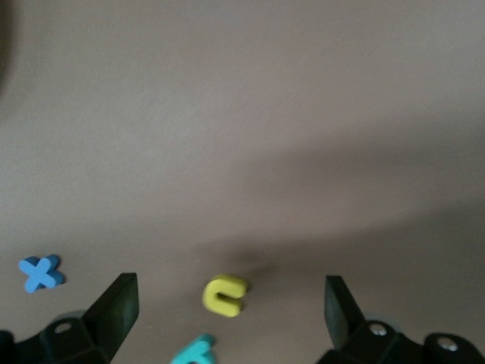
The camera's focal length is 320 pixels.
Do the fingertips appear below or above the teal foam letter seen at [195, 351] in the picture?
above
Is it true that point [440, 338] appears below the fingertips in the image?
yes
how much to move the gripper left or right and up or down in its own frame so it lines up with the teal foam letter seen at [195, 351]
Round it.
left: 3 centimeters / down: 7 centimeters
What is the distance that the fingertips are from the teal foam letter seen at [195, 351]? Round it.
9 centimeters
